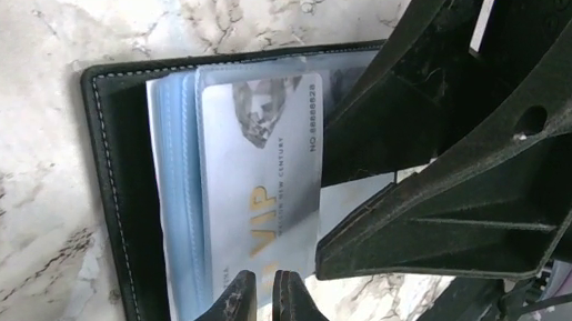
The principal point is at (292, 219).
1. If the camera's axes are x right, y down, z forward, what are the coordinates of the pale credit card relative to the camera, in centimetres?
[-1.0, -3.5, 16.0]
